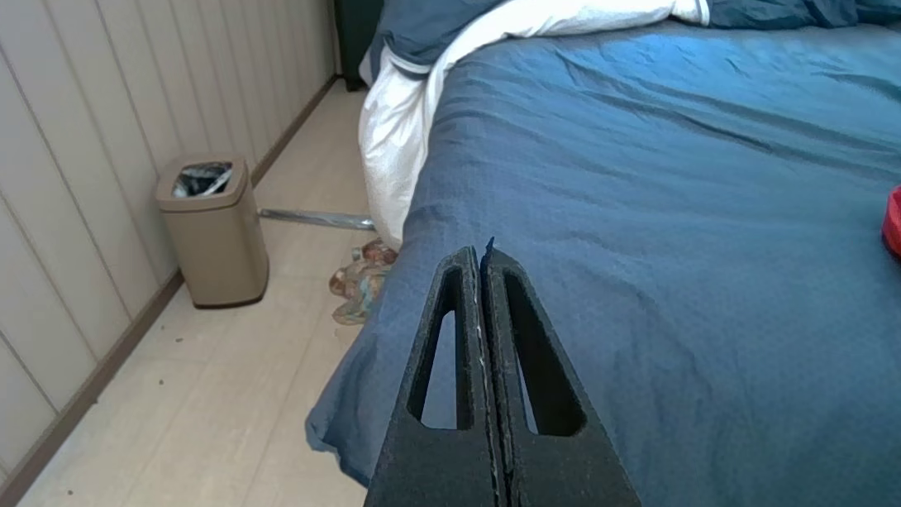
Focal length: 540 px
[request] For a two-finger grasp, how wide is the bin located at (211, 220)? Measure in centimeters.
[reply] 15.6 cm.
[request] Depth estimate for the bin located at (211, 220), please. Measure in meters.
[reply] 0.951 m.
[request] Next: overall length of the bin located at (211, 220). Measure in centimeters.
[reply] 29.7 cm.
